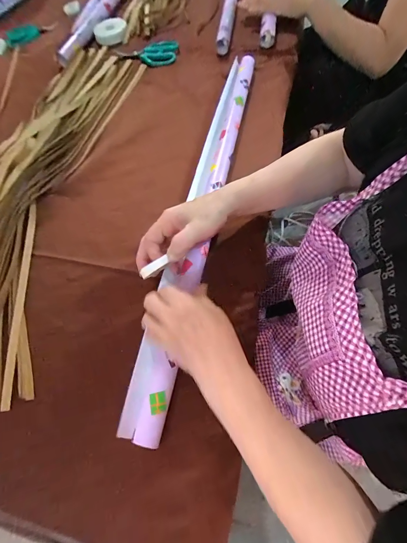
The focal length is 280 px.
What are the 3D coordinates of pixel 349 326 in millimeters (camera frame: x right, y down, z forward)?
(118, 44, 226)

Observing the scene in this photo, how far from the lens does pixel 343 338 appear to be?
0.748 ft

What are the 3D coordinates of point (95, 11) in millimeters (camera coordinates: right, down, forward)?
(-292, -705, 758)

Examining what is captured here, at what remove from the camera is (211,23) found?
0.682m

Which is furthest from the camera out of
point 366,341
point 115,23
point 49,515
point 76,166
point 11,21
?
point 11,21

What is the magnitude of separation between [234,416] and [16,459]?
0.263 m

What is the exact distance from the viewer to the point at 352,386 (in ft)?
0.728

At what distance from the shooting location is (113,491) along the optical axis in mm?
302

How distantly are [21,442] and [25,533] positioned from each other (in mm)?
86

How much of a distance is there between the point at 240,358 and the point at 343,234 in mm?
162

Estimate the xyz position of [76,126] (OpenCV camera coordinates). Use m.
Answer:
(-0.259, -0.297, 0.570)

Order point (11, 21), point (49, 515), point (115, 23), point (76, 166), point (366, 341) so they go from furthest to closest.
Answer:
point (11, 21)
point (115, 23)
point (76, 166)
point (49, 515)
point (366, 341)

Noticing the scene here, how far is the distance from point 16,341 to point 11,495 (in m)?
0.178

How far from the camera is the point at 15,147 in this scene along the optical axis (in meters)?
0.500

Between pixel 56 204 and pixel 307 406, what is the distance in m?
0.517

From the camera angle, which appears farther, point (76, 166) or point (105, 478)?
point (76, 166)

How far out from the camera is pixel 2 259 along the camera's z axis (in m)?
0.426

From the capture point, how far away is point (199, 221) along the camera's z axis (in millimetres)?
342

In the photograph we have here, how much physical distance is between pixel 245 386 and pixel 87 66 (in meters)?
0.725

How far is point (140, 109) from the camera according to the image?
60.2cm

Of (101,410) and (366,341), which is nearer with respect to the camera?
(366,341)

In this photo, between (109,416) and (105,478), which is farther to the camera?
(109,416)

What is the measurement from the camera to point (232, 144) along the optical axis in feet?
1.590
